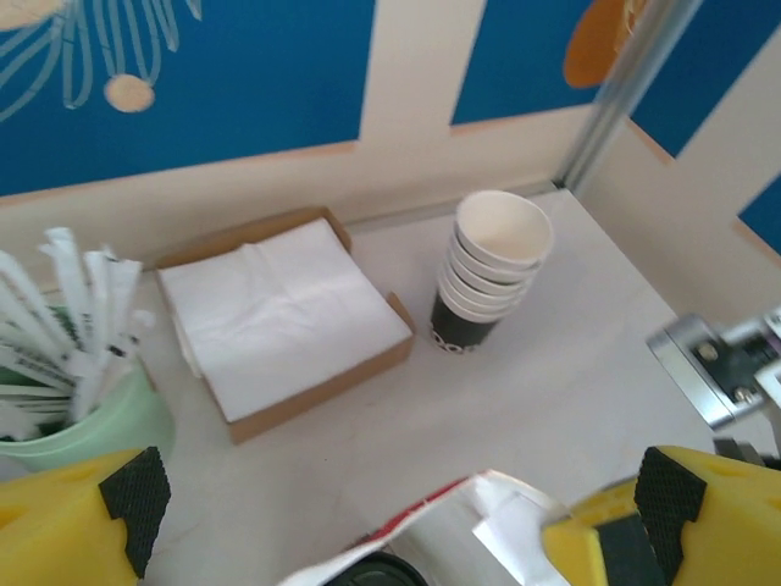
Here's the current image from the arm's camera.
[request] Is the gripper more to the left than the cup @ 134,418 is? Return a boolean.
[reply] False
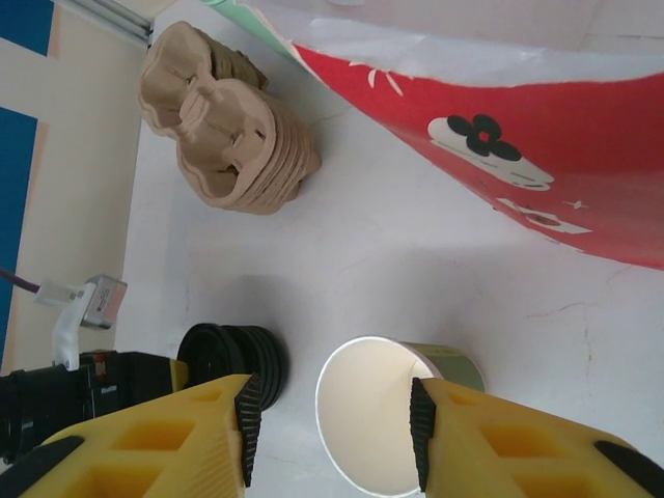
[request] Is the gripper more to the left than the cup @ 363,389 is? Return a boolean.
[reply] True
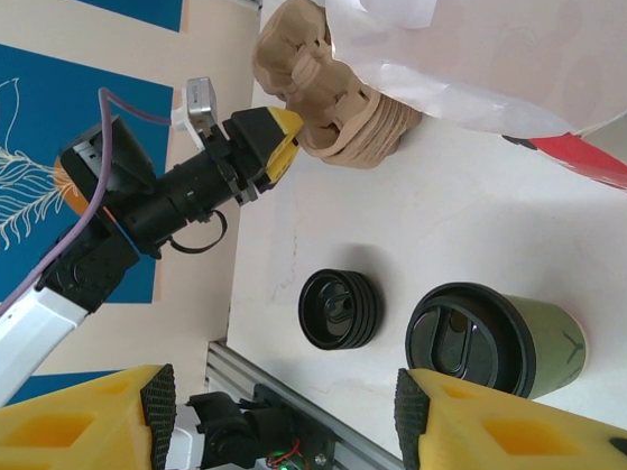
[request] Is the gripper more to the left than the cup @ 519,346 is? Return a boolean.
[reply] True
